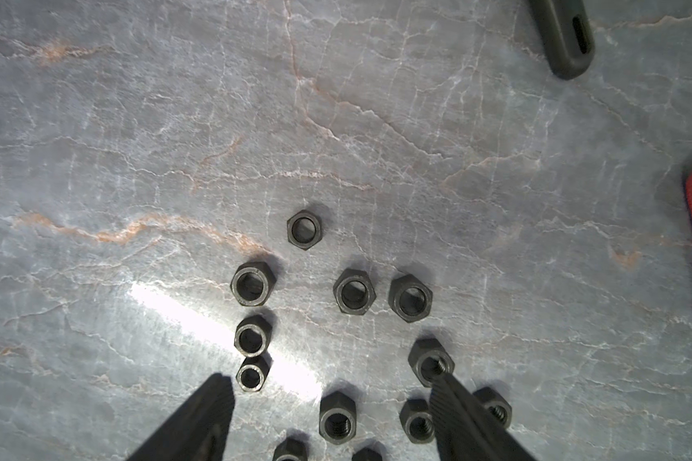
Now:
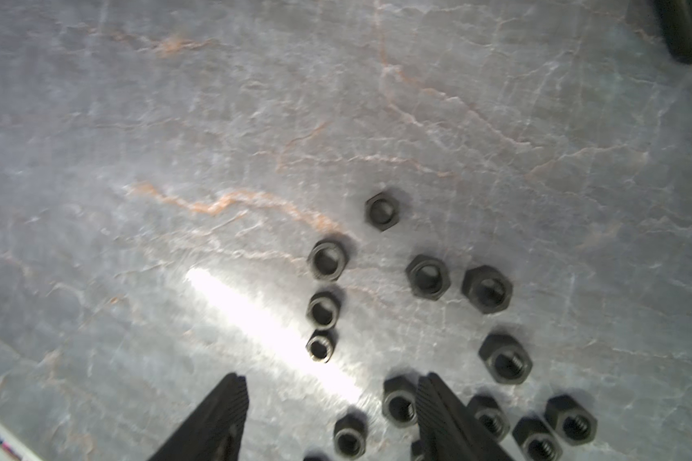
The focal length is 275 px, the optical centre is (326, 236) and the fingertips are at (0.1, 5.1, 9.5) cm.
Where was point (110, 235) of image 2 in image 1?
out of view
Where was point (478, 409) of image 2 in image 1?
[410, 413]
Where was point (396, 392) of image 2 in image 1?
[331, 410]
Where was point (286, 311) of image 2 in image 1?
[213, 341]
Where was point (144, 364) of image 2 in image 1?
[51, 419]
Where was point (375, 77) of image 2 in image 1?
[289, 90]
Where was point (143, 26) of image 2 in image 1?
[14, 28]
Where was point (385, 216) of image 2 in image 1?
[310, 233]
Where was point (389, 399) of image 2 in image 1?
[325, 418]
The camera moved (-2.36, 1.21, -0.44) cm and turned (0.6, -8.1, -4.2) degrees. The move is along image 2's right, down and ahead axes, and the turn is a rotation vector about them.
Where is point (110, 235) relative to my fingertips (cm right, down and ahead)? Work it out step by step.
Match in image 1: out of view, so can't triangulate
Depth ≈ 21.4 cm
Right of the camera = (x - centre x) · depth / focal length = (110 - 326) · 21.4 / 275 = -16.8 cm
Down from the camera = (y - centre y) · depth / focal length = (235 - 236) · 21.4 / 275 = -0.1 cm
From the fingertips = (right, down, depth) - fingertips = (-16.8, -0.1, 21.4) - (0.1, 5.1, 9.5) = (-16.9, -5.2, 11.9) cm
Would the fingertips close on that exact spot? no
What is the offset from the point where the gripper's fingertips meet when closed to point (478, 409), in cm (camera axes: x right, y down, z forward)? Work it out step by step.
Match in image 1: (410, 413)
Lens distortion: small
Without the rotation = (410, 413) rotated by (-0.6, 8.1, 4.2) degrees = (441, 434)
Shift in x = 441 - 478 = -37 px
Pixels from centre = 441 - 326 = 115 px
Depth = (focal length · move right - pixels from centre · move ahead) / shift = (275 · (-2.36) - 115 · (-0.44)) / (-37) = (-649 - (-50.6)) / (-37) = -598.4 / (-37) = 16.2 cm
Right of the camera ≈ 8.9 cm
Down from the camera ≈ 9.5 cm
From the fingertips = (right, down, depth) - fingertips = (8.9, 9.5, 16.2) - (0.1, 5.1, 9.5) = (8.8, 4.4, 6.7) cm
Would the fingertips close on that exact spot? no
